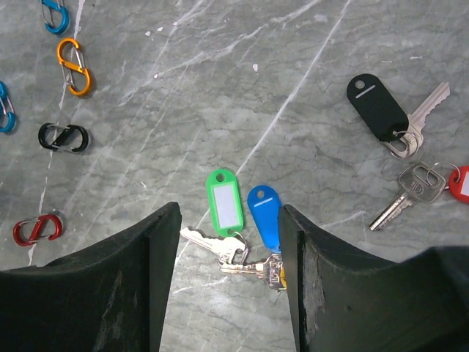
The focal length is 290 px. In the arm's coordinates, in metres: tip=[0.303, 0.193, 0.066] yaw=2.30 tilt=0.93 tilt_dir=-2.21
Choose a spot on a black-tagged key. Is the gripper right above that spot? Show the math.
Black-tagged key: at (368, 95)
Where the gripper would land: (255, 199)
Offset right in the image ~ 0.075 m
Offset up in the image ~ 0.069 m
Image right, in the arm's axes = (cos(yaw), sin(yaw)) = (cos(2.30), sin(2.30)) = (-0.666, 0.746)
Image up, in the arm's axes = (-sin(yaw), cos(yaw)) = (-0.746, -0.666)
Move = offset right * image right + offset up * image up = 0.075 * (-0.666, 0.746) + 0.069 * (-0.746, -0.666) = (-0.101, 0.010) m
New position = tip + move = (0.303, 0.193) + (-0.101, 0.010) = (0.202, 0.203) m
Distance to move = sqrt((-0.101)**2 + 0.010**2) = 0.101 m
Lined up (within 0.02 m)? 0.101 >= 0.02, so no
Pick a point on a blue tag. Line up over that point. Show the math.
Blue tag: at (264, 203)
Where the gripper would land: (255, 199)
Offset right in the image ~ 0.007 m
Offset up in the image ~ -0.002 m
Image right, in the arm's axes = (cos(yaw), sin(yaw)) = (cos(2.30), sin(2.30)) = (-0.666, 0.746)
Image up, in the arm's axes = (-sin(yaw), cos(yaw)) = (-0.746, -0.666)
Move = offset right * image right + offset up * image up = 0.007 * (-0.666, 0.746) + (-0.002) * (-0.746, -0.666) = (-0.003, 0.007) m
New position = tip + move = (0.303, 0.193) + (-0.003, 0.007) = (0.300, 0.200) m
Distance to move = sqrt((-0.003)**2 + 0.007**2) = 0.008 m
Lined up to begin with (within 0.02 m)? 0.008 < 0.02, so yes
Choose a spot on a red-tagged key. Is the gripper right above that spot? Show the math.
Red-tagged key: at (458, 188)
Where the gripper would land: (255, 199)
Offset right in the image ~ 0.125 m
Offset up in the image ~ 0.009 m
Image right, in the arm's axes = (cos(yaw), sin(yaw)) = (cos(2.30), sin(2.30)) = (-0.666, 0.746)
Image up, in the arm's axes = (-sin(yaw), cos(yaw)) = (-0.746, -0.666)
Move = offset right * image right + offset up * image up = 0.125 * (-0.666, 0.746) + 0.009 * (-0.746, -0.666) = (-0.090, 0.087) m
New position = tip + move = (0.303, 0.193) + (-0.090, 0.087) = (0.213, 0.280) m
Distance to move = sqrt((-0.090)**2 + 0.087**2) = 0.125 m
Lined up (within 0.02 m)? 0.125 >= 0.02, so no
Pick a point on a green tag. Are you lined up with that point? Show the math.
Green tag: at (222, 183)
Where the gripper would land: (255, 199)
Offset right in the image ~ -0.024 m
Offset up in the image ~ 0.011 m
Image right, in the arm's axes = (cos(yaw), sin(yaw)) = (cos(2.30), sin(2.30)) = (-0.666, 0.746)
Image up, in the arm's axes = (-sin(yaw), cos(yaw)) = (-0.746, -0.666)
Move = offset right * image right + offset up * image up = -0.024 * (-0.666, 0.746) + 0.011 * (-0.746, -0.666) = (0.008, -0.025) m
New position = tip + move = (0.303, 0.193) + (0.008, -0.025) = (0.311, 0.168) m
Distance to move = sqrt(0.008**2 + (-0.025)**2) = 0.026 m
Lined up (within 0.02 m)? 0.026 >= 0.02, so no
